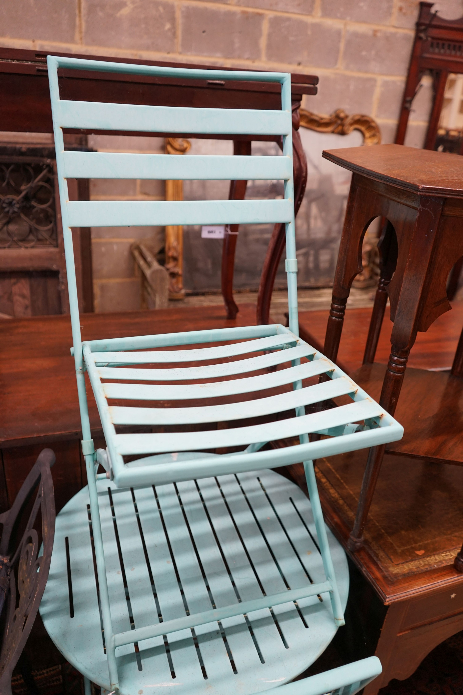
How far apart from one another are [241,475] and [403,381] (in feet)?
1.59

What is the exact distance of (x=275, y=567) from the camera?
1.10m

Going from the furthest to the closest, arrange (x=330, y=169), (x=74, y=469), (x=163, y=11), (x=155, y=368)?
(x=330, y=169), (x=163, y=11), (x=74, y=469), (x=155, y=368)

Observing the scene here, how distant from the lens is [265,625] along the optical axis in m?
0.99

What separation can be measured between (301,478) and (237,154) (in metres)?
1.05

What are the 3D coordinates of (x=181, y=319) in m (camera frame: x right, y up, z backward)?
(-0.18, 0.10, -1.88)

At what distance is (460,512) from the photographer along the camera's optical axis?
1.29 m

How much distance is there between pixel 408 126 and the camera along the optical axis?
260cm

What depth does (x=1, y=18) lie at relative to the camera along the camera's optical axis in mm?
1932

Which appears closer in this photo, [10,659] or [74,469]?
[10,659]

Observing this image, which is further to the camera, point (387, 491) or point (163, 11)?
point (163, 11)

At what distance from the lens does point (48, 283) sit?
6.88 ft

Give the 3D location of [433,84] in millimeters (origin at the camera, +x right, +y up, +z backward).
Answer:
(977, 1267, -2539)

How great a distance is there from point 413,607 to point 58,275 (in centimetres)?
167

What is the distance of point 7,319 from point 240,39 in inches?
59.5

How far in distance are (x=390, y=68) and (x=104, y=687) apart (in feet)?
8.66

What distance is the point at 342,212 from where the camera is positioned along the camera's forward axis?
261cm

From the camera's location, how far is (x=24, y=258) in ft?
6.67

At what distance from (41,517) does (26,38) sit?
1.80m

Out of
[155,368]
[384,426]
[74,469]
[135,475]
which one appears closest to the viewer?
[135,475]

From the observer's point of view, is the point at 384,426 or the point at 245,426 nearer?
the point at 384,426

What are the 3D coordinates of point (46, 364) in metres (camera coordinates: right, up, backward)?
(-0.54, -0.05, -1.53)

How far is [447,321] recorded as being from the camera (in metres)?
2.14
